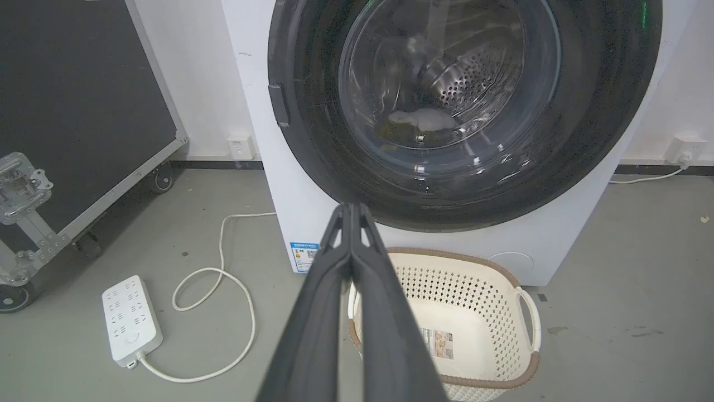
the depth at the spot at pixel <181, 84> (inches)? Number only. 40.5
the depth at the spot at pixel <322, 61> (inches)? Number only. 15.4
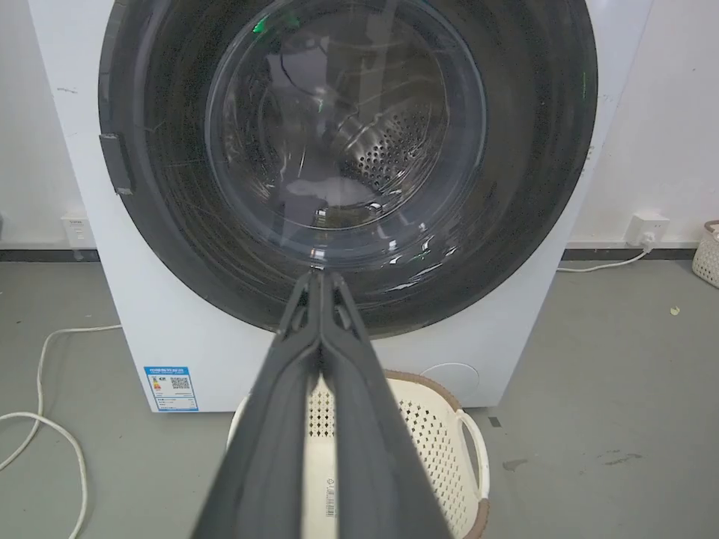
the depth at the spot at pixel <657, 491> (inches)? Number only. 23.8
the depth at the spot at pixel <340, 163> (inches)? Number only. 17.8
